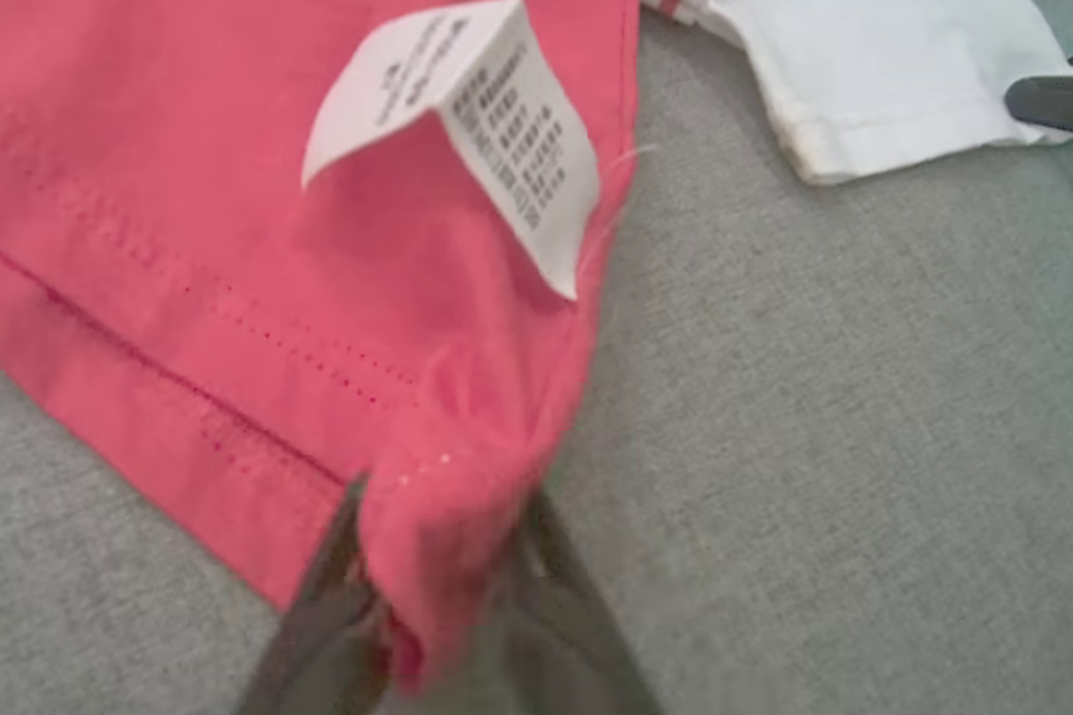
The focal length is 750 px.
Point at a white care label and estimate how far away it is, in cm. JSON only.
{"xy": [451, 61], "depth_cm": 9.2}
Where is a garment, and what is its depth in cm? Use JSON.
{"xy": [5, 41], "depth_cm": 11.7}
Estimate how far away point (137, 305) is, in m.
0.110
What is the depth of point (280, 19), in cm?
12.8
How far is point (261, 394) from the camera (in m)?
0.109
